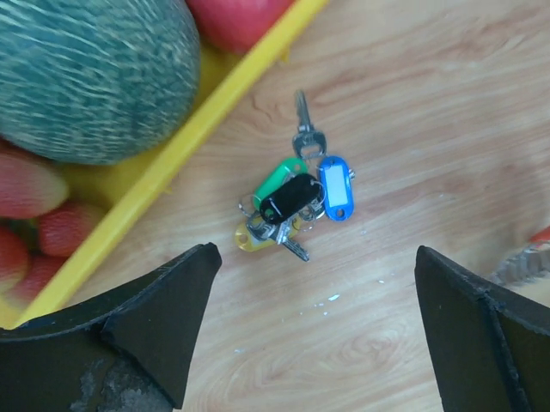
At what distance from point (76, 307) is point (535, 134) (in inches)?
13.10

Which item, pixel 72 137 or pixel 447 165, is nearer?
pixel 72 137

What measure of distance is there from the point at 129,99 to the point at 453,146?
23.1 centimetres

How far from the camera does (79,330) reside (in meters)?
0.072

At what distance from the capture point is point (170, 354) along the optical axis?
0.355ft

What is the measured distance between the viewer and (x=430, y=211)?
0.279 metres

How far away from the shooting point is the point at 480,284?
3.78 inches

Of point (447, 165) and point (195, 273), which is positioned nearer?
point (195, 273)

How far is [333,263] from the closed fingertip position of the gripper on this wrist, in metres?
0.134

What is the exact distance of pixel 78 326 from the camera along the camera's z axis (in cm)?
7.5

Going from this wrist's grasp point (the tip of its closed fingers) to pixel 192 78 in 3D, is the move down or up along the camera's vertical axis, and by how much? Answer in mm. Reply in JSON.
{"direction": "up", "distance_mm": 88}

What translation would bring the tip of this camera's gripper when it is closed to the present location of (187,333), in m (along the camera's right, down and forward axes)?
(-0.043, 0.022, -0.026)

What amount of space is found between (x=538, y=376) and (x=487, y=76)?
28.8 cm

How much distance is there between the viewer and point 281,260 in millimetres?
277

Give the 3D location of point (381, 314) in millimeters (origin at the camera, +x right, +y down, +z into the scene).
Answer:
(81, 83, 276)

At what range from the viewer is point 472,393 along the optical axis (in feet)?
0.290

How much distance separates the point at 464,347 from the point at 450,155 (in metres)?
0.221

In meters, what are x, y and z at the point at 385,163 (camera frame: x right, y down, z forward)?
(0.085, -0.033, 0.280)

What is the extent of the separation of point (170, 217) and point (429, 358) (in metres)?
0.223

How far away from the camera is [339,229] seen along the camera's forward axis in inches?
10.95

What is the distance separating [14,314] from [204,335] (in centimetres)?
12.7

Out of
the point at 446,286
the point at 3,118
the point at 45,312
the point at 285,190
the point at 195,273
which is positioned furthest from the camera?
the point at 285,190

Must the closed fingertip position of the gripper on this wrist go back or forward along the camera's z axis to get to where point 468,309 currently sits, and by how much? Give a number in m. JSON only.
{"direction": "back", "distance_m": 0.058}

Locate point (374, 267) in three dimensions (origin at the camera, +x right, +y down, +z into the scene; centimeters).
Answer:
(7.6, 4.7, 27.7)

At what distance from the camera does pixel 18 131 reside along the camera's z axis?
185mm

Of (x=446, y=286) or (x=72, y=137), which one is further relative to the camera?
(x=72, y=137)

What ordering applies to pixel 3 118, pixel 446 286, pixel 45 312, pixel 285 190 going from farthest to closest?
1. pixel 285 190
2. pixel 45 312
3. pixel 3 118
4. pixel 446 286
